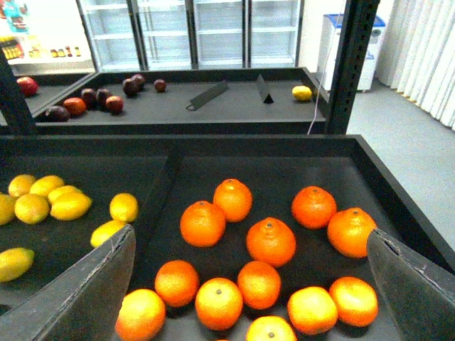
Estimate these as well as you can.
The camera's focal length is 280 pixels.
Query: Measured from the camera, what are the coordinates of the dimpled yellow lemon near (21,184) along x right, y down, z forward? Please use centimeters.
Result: (-57.1, 2.9, 77.7)
